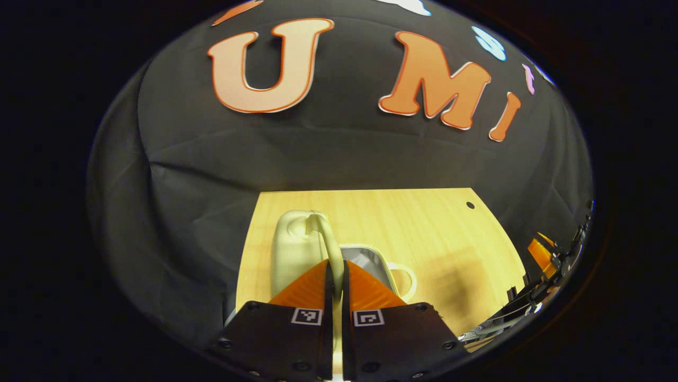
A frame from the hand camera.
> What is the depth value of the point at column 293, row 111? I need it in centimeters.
36cm.
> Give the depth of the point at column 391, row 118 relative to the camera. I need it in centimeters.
41cm.
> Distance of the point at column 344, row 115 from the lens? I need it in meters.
0.39m.
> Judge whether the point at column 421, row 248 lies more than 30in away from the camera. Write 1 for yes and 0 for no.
0
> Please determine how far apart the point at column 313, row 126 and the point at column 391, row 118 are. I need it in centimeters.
22cm.
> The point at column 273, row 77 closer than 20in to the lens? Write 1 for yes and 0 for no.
1
